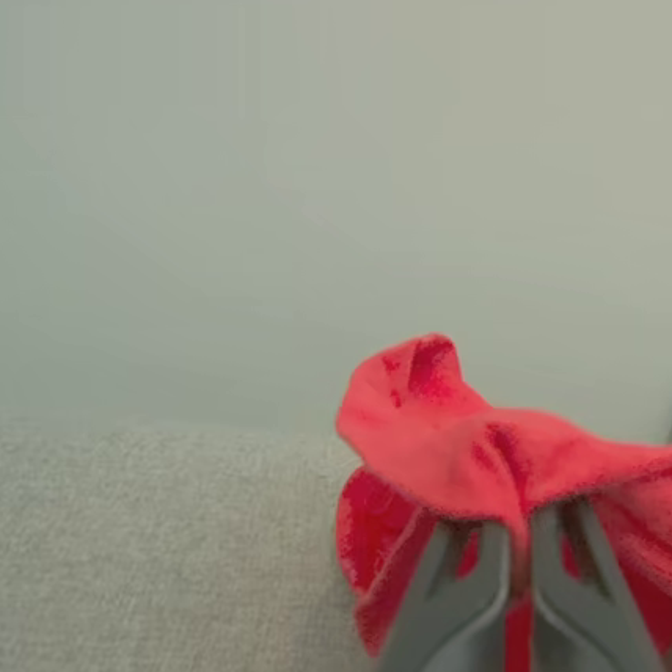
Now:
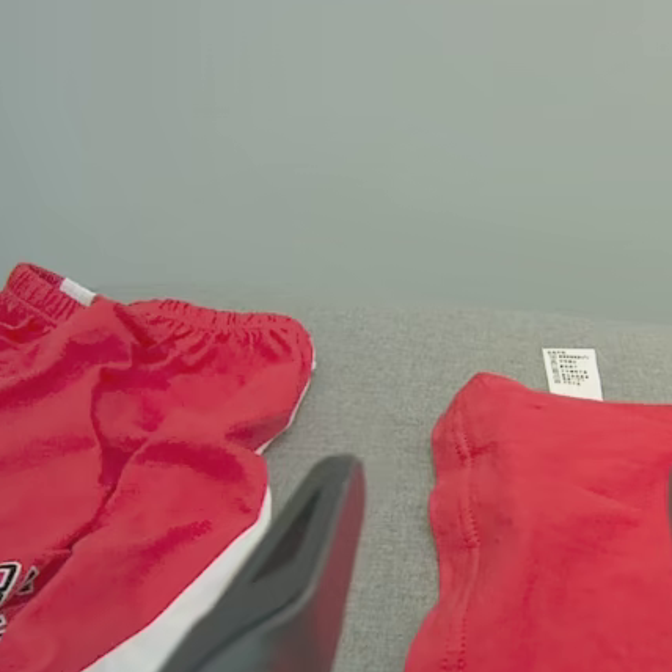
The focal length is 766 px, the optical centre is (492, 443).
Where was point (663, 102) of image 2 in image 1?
[569, 119]
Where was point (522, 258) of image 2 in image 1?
[385, 308]
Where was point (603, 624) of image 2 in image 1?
out of view
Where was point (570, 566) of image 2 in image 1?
out of view
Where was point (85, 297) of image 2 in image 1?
out of view
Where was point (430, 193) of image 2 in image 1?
[260, 221]
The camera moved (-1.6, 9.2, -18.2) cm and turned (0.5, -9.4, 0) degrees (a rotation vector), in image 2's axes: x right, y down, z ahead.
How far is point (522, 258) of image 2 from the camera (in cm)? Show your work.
In image 1: (385, 308)
Lens distortion: small
With the camera's turn undone = (385, 308) rotated by (-0.5, 9.4, 0) degrees = (511, 316)
Disparity in y = 316 - 258 = 58 px
Pixels from centre = 316 - 443 = -127 px
Depth = (focal length * move down - pixels from centre * move ahead) / disparity = (766 * 9.2 - (-127) * (-18.2)) / 58 = (7047.2 - 2311.4) / 58 = 4735.8 / 58 = 81.7 cm
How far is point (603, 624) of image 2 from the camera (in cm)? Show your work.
In image 1: out of view, so can't triangulate
Depth: about 25.3 cm
